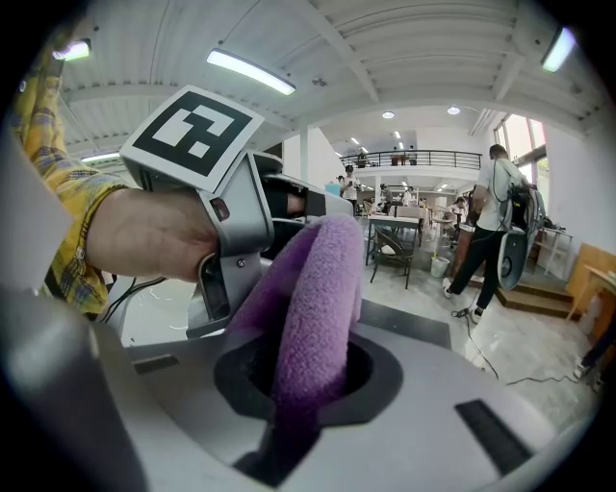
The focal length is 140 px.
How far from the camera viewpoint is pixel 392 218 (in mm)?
1982

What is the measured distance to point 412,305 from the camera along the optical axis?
1254 mm

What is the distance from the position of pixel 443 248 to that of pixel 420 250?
627 mm

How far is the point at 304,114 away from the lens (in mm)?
2432

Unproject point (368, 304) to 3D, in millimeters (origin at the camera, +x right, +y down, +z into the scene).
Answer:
(103, 107, 246)

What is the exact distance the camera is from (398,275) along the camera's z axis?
186.4 centimetres

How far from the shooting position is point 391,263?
224.5cm

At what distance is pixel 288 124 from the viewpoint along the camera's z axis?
8.693 ft

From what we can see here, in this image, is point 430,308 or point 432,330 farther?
point 430,308

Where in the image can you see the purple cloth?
(313, 297)

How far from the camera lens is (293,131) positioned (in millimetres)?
2754

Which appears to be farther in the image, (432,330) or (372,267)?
(372,267)

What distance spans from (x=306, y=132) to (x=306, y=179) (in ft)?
3.350

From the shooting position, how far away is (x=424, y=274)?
180.8 centimetres

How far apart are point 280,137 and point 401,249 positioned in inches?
139.51

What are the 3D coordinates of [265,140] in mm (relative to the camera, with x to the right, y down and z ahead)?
(-1248, -2841, 3321)

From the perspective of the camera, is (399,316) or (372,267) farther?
(372,267)

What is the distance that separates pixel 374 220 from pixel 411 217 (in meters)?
0.659
